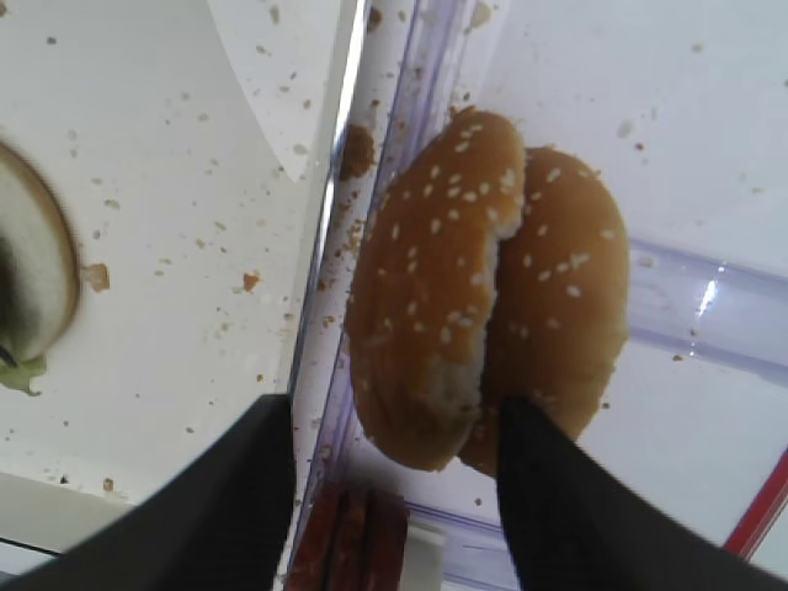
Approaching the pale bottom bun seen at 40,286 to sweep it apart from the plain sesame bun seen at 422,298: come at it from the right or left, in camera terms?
right

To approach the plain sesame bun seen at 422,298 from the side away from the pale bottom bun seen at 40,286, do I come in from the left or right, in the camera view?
right

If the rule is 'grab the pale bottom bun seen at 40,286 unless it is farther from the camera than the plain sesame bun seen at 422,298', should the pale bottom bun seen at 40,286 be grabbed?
no

